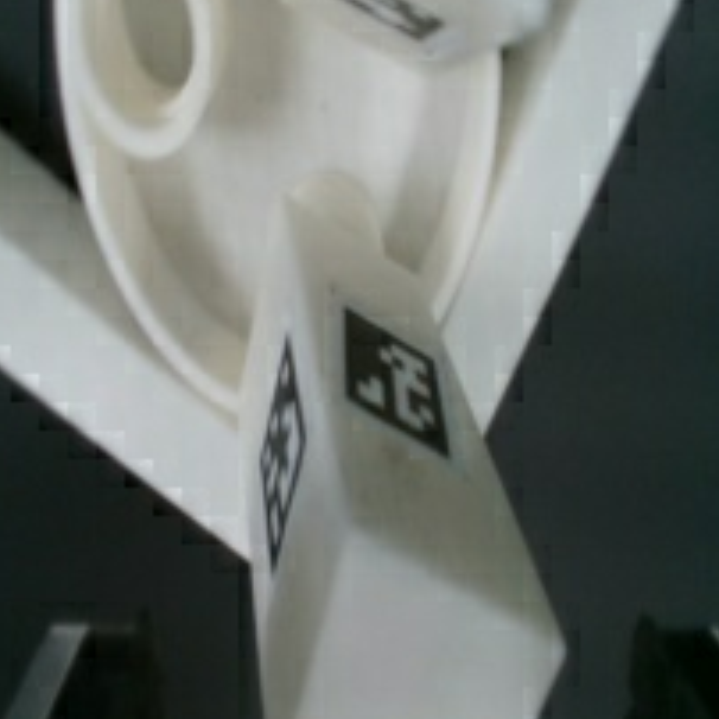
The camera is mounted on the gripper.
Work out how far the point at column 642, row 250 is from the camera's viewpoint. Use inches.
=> Around 6.9 inches
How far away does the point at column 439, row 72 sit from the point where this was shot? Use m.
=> Around 0.150 meters
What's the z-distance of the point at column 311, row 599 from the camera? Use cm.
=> Around 8.5 centimeters
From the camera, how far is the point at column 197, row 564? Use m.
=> Around 0.197 meters
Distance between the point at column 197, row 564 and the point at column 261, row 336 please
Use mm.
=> Around 89 millimeters
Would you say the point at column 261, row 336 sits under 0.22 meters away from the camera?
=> Yes
